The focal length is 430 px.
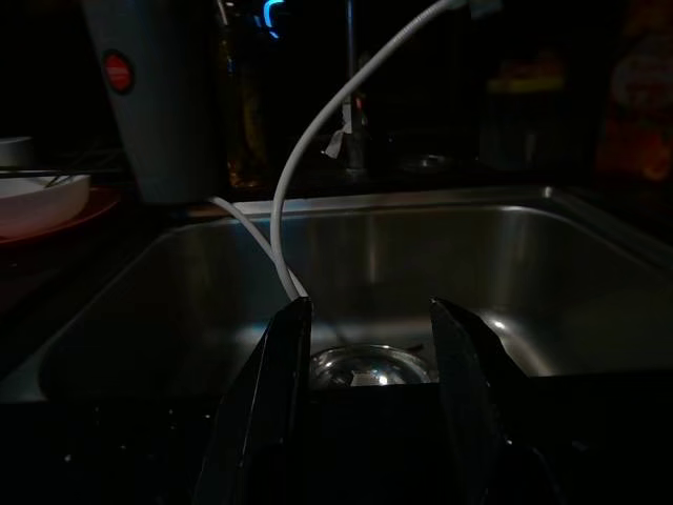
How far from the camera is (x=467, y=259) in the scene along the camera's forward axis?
57.5 cm

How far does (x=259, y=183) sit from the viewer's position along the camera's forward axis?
0.62 metres

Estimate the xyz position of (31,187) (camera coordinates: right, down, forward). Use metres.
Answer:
(-0.366, -0.070, 0.512)

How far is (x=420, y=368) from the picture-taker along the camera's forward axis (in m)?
0.49

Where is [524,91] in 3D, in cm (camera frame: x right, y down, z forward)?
(24.7, -20.2, 54.9)

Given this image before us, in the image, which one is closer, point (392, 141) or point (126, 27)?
point (126, 27)

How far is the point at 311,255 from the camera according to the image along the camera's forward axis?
58.7 centimetres

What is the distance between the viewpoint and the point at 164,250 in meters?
0.53

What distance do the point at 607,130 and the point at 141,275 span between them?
59.3 centimetres

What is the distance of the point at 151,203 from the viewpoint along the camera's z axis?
55.4 cm

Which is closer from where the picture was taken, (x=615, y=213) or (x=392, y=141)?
(x=615, y=213)

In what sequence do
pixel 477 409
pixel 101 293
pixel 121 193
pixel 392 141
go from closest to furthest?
pixel 477 409 < pixel 101 293 < pixel 121 193 < pixel 392 141

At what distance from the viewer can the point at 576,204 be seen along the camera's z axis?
20.03 inches

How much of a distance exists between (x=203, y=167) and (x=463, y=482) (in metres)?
0.54

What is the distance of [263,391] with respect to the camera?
7.2 centimetres

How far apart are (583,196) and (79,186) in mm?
583

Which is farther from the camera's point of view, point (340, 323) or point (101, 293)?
point (340, 323)

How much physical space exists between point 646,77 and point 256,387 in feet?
1.95

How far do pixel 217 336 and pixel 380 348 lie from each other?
232 millimetres

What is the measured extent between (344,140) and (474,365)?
54.1 centimetres

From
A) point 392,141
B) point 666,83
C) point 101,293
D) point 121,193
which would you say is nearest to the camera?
point 101,293

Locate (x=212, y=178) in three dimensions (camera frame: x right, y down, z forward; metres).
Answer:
(-0.163, -0.092, 0.573)

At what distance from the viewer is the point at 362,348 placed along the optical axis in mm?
521
